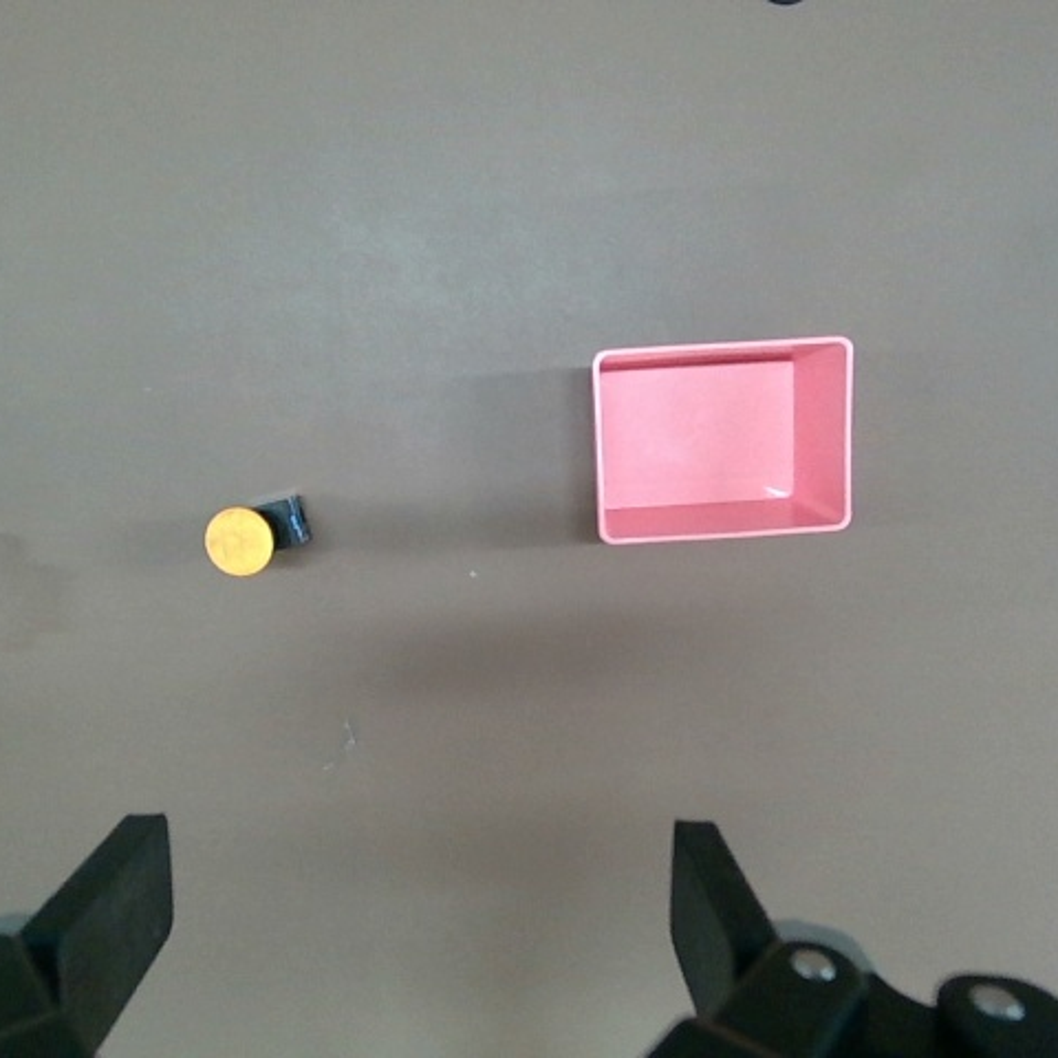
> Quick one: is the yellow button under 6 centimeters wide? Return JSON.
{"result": true}
